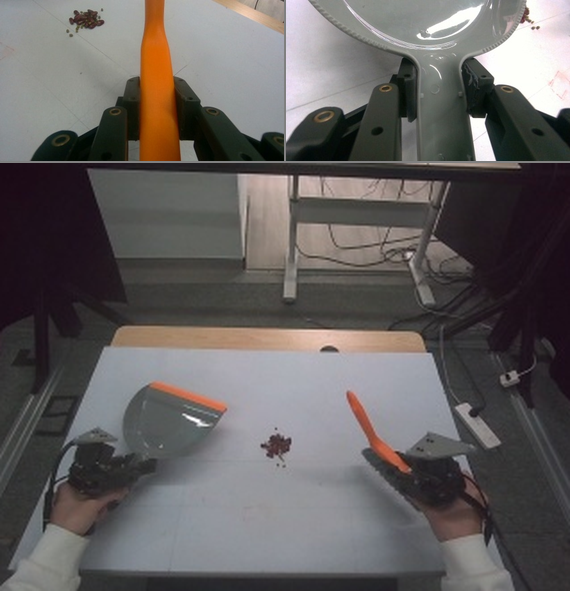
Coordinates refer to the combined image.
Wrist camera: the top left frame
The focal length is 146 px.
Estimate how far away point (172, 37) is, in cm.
27.0
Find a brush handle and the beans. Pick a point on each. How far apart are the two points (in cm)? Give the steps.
Brush handle: at (156, 67), depth ≈ 10.2 cm
Beans: at (85, 18), depth ≈ 26.2 cm
Difference across the image ≈ 15.2 cm
Depth difference = 26.2 - 10.2 = 16.0 cm
Total distance = √(difference across the image² + depth difference²) = √(15.2² + 16.0²) = 22.1 cm
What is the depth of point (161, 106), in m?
0.085
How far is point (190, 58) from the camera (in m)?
0.249
